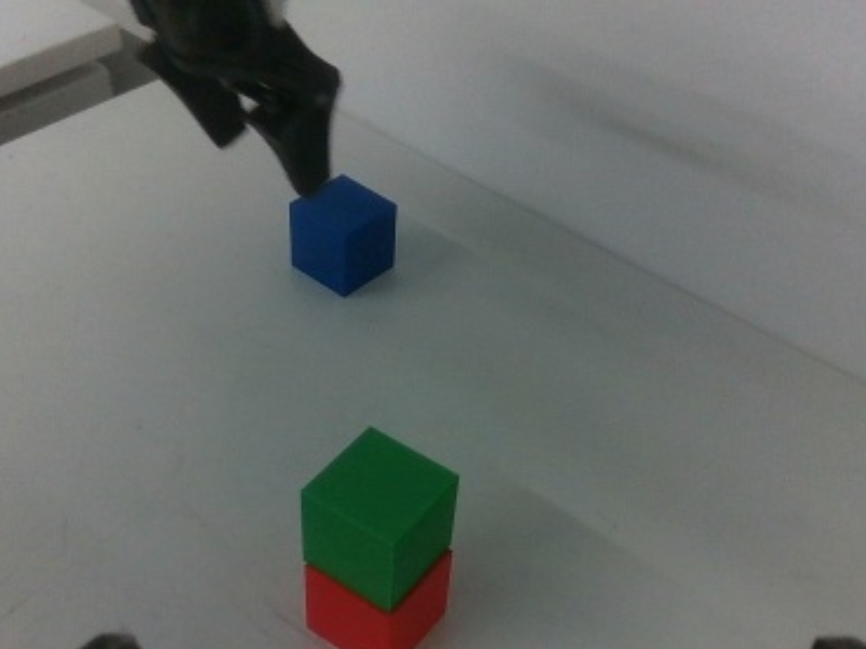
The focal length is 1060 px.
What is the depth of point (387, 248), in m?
0.718
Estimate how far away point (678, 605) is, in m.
0.550
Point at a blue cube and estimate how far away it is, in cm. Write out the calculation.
Position in the image: (342, 219)
Edges: (290, 206), (391, 262)
Apparent size = sqrt((391 - 290)^2 + (262 - 206)^2) = 115 px
Real size: about 7.7 cm
Depth = focal length * real size / apparent size = 1060 * 7.7 / 115 = 71.0 cm
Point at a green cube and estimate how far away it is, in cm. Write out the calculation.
Position in the image: (380, 497)
Edges: (337, 578), (415, 455)
Apparent size = sqrt((415 - 337)^2 + (578 - 455)^2) = 146 px
Real size: about 6.6 cm
Depth = focal length * real size / apparent size = 1060 * 6.6 / 146 = 47.9 cm
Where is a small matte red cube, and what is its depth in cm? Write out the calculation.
Position in the image: (372, 636)
Edges: (309, 624), (443, 611)
Apparent size = sqrt((443 - 309)^2 + (624 - 611)^2) = 135 px
Real size: about 6.5 cm
Depth = focal length * real size / apparent size = 1060 * 6.5 / 135 = 51.0 cm
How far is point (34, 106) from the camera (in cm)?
96.8
